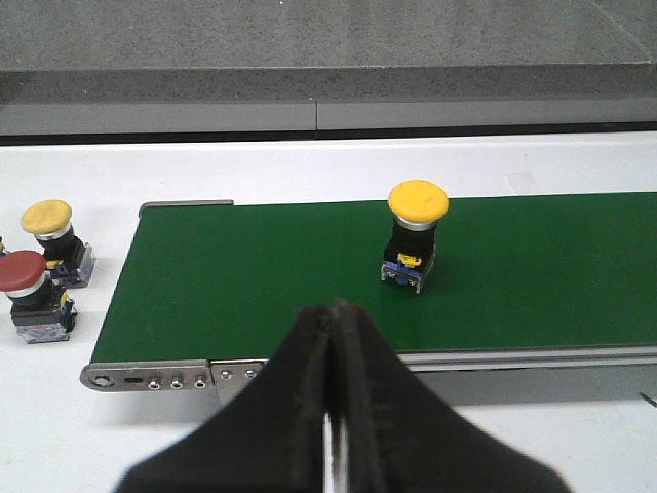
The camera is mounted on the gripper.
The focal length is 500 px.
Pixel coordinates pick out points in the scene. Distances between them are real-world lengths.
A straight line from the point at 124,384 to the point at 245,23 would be 18.8 inches long.
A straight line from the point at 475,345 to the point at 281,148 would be 14.2 inches long.
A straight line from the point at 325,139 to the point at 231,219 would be 9.6 inches long.
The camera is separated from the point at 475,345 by 12.9 inches.
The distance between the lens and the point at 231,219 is 16.4 inches.
